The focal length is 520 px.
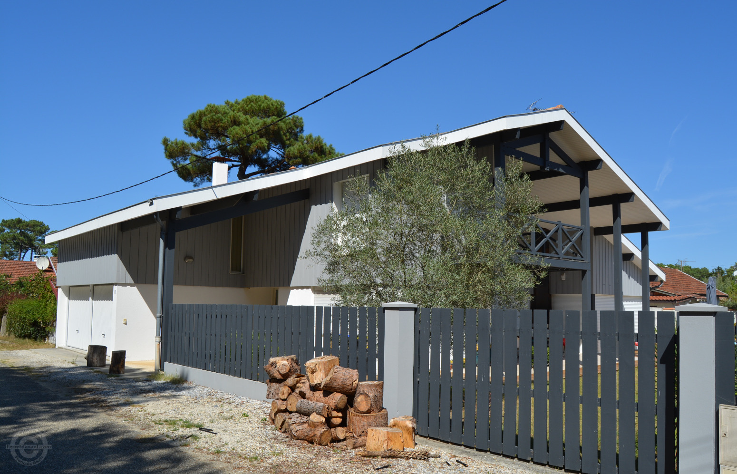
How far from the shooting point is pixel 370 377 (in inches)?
265

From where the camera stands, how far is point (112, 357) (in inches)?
430

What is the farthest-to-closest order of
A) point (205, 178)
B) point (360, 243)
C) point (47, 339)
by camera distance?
point (205, 178), point (47, 339), point (360, 243)

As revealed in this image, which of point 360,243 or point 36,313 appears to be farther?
point 36,313

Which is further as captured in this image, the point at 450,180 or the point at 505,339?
the point at 450,180

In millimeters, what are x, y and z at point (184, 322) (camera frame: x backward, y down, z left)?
(-10500, 1727, 3739)

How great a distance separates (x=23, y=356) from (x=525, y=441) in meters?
13.8

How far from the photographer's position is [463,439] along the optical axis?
232 inches

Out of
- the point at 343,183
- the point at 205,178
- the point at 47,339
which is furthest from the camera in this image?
the point at 205,178

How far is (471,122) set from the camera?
10.1 metres

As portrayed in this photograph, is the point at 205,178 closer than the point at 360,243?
No

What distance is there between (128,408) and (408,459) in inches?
186

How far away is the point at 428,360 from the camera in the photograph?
634 centimetres

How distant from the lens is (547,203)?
622 inches

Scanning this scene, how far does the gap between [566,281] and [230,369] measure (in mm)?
11896

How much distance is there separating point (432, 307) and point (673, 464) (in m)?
3.00

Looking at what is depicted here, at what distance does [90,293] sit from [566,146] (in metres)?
13.3

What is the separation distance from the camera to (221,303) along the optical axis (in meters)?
14.4

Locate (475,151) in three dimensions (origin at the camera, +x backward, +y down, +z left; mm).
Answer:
(-11352, -1878, -2342)

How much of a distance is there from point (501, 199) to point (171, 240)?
6.95 m

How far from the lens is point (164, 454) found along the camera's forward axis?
5559mm

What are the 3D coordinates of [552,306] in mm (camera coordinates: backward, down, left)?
(-17281, 2319, -6138)

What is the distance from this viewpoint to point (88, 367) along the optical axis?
11922mm
